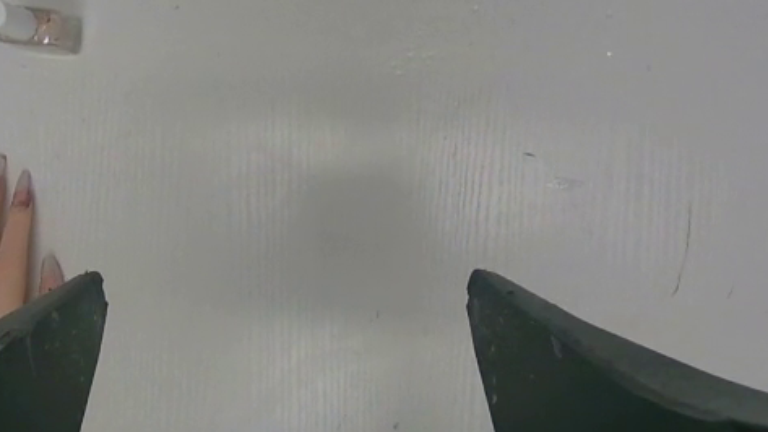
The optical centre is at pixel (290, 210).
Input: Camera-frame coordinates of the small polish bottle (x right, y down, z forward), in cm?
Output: (-13.1, -9.8, 34.8)
